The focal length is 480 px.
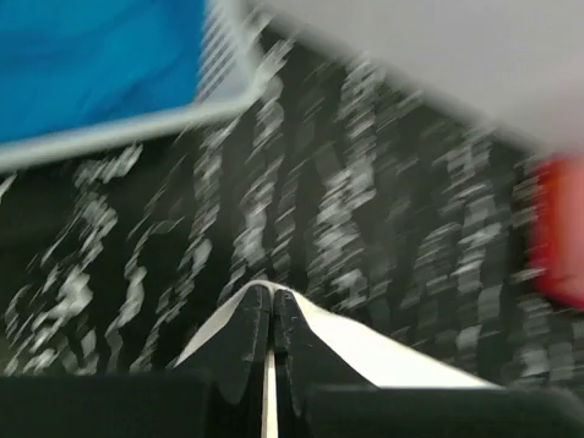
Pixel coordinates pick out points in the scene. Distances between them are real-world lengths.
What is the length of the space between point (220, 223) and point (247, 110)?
0.153 meters

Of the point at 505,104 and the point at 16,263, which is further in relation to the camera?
the point at 505,104

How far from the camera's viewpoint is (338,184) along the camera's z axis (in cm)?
61.9

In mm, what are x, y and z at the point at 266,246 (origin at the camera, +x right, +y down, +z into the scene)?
(-30, 32, 546)

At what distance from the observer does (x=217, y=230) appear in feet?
1.724

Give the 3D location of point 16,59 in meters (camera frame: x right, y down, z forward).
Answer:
(-0.246, -0.143, 0.424)

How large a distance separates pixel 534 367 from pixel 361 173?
0.373 m

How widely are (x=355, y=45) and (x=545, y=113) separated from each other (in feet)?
1.002

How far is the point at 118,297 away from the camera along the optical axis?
458 millimetres

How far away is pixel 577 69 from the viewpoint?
0.631m

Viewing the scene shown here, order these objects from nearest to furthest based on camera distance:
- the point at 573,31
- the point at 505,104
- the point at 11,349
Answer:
the point at 11,349, the point at 573,31, the point at 505,104

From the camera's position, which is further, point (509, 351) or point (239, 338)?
point (509, 351)

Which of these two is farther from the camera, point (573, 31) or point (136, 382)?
point (573, 31)

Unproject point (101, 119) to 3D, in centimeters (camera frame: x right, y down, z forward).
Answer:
(-18.4, -9.6, 45.7)

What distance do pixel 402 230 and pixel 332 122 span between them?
171mm

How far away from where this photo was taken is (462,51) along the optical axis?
637mm

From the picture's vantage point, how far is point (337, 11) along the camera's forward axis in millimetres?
607

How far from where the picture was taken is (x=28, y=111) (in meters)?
0.424

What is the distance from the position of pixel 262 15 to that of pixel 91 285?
407mm

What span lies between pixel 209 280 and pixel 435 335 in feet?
1.001

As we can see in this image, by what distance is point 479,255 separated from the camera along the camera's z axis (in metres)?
0.693

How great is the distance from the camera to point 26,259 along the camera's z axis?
0.433 m

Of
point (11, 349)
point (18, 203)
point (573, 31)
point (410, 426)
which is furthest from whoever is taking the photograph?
point (573, 31)
